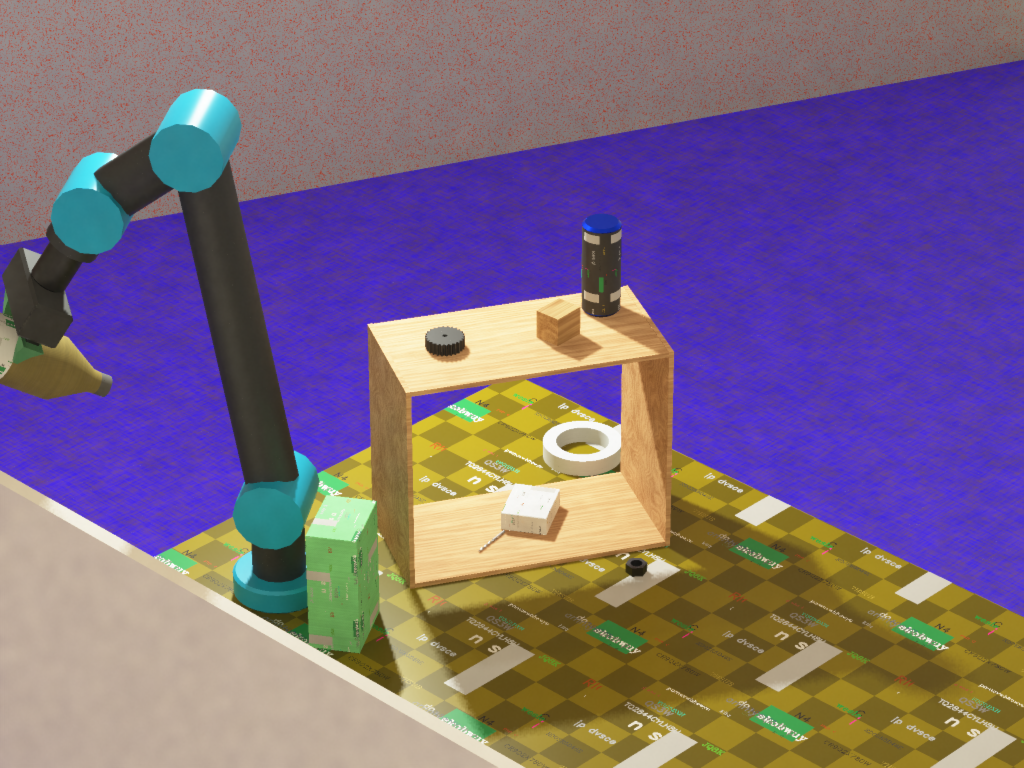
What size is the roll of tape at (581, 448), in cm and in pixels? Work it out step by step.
Real size ≈ 10.9 cm
Edges: (543, 448), (620, 448)
Size in pixels = 620 − 543 = 77 px
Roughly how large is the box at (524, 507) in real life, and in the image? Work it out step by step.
Real size ≈ 7.2 cm
Edges: (505, 505), (556, 512)
Size in pixels = √((556 − 505)² + (512 − 505)²) = 51 px
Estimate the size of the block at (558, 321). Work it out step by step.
Real size ≈ 6.4 cm
Edges: (558, 299), (558, 345)
Size in pixels = 345 − 299 = 46 px
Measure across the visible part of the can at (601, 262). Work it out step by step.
Real size ≈ 14.0 cm
Edges: (600, 316), (602, 214)
Size in pixels = √((602 − 600)² + (316 − 214)²) = 102 px
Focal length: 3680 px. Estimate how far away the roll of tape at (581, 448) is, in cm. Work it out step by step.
Depth = focal length × real size / size in pixels = 3680 × 10.9 / 77 = 520.9 cm
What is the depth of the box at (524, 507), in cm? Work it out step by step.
Depth = focal length × real size / size in pixels = 3680 × 7.2 / 51 = 519.5 cm
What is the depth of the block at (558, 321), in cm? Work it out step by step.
Depth = focal length × real size / size in pixels = 3680 × 6.4 / 46 = 512.0 cm
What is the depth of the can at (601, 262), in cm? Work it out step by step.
Depth = focal length × real size / size in pixels = 3680 × 14.0 / 102 = 505.1 cm
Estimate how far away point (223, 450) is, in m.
6.745
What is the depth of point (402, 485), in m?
4.890
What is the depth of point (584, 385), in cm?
694.9
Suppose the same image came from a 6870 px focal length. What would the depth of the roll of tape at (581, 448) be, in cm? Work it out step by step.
Depth = focal length × real size / size in pixels = 6870 × 10.9 / 77 = 972.5 cm
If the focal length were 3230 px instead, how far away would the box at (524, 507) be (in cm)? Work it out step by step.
Depth = focal length × real size / size in pixels = 3230 × 7.2 / 51 = 456.0 cm
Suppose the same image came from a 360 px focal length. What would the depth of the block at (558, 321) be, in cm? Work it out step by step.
Depth = focal length × real size / size in pixels = 360 × 6.4 / 46 = 50.1 cm
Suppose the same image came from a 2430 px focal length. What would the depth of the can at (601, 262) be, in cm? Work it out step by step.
Depth = focal length × real size / size in pixels = 2430 × 14.0 / 102 = 333.5 cm
